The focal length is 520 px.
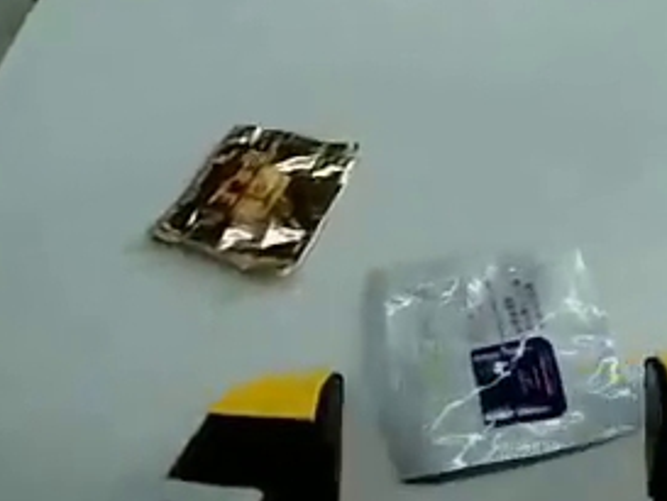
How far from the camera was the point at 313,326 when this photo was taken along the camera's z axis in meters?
0.151

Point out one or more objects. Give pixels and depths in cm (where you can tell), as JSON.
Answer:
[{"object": "gold foil sachet", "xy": [255, 196], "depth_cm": 18.5}, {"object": "clear silvery sachet", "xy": [499, 362]}]

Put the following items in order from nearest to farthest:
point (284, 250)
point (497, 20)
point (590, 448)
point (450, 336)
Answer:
1. point (590, 448)
2. point (450, 336)
3. point (284, 250)
4. point (497, 20)

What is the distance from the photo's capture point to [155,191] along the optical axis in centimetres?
20.1

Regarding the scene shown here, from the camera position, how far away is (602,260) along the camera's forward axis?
139 mm

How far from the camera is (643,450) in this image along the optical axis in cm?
10.4

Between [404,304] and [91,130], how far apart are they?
187mm

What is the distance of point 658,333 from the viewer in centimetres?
12.1

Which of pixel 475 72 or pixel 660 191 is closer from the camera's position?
pixel 660 191

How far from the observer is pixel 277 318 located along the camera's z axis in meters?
0.155

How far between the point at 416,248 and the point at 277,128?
0.280 feet

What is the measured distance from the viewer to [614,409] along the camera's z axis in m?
0.113

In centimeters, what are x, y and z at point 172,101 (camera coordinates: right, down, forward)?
(-8.2, -6.7, 23.9)

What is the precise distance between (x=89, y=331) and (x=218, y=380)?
0.056 m

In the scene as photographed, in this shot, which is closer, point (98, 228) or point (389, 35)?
point (98, 228)

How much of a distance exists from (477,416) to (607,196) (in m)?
0.086

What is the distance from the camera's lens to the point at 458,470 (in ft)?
0.383

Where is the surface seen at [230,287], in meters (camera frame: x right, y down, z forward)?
(-0.034, 0.013, 0.166)
